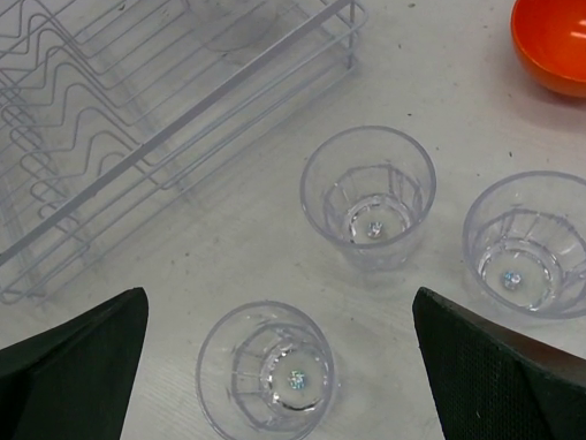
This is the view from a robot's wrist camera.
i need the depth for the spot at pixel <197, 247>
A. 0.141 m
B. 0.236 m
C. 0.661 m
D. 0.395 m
D. 0.395 m
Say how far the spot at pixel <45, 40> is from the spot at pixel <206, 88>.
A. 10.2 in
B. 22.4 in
A. 10.2 in
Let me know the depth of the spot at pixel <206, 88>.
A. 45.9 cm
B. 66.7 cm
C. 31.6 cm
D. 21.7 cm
A. 45.9 cm
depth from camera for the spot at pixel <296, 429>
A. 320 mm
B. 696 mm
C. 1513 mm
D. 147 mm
A. 320 mm
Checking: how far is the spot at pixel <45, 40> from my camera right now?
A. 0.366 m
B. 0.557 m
B. 0.557 m
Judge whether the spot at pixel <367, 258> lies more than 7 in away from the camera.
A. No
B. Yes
B. Yes
